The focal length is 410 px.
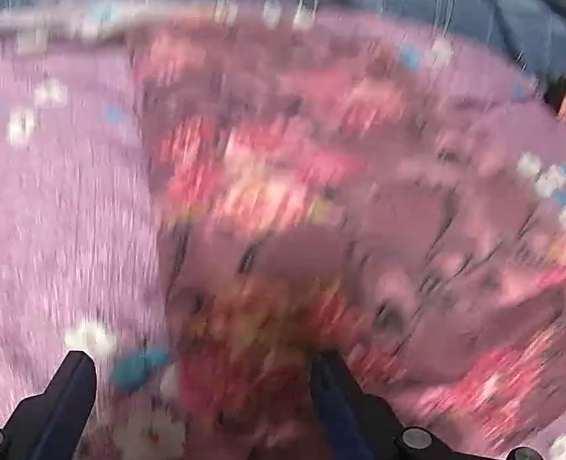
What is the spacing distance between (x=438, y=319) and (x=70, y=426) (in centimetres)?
15.5

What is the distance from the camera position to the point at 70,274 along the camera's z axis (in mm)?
148

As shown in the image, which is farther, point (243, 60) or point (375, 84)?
point (375, 84)

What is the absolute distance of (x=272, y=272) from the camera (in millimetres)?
167

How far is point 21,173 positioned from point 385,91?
0.240 metres

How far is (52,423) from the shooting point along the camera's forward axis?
70 mm

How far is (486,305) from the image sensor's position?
190 mm

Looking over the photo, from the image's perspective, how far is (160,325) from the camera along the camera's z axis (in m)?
0.143

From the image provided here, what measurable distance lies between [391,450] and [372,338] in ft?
0.289

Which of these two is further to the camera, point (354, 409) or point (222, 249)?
point (222, 249)

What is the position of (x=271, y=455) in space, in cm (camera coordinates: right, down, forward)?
(-0.1, 7.6, 12.5)

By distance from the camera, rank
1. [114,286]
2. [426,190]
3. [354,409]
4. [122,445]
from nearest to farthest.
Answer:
[354,409] < [122,445] < [114,286] < [426,190]

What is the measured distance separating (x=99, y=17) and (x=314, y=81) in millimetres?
154

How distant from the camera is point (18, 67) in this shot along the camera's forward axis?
223mm

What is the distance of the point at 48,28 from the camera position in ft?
0.748

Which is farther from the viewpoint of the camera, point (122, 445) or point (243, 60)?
point (243, 60)

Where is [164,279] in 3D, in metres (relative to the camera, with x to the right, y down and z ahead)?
(-0.046, 0.019, 0.154)

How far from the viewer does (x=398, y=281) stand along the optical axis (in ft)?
0.595

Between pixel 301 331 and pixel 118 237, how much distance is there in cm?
8.6

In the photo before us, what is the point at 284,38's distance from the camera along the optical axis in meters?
0.267

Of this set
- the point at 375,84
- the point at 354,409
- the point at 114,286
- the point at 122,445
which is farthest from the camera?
the point at 375,84

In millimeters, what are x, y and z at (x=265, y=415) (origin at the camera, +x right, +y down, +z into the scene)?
(-4, 64, 132)

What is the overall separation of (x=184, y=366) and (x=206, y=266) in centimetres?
4.2
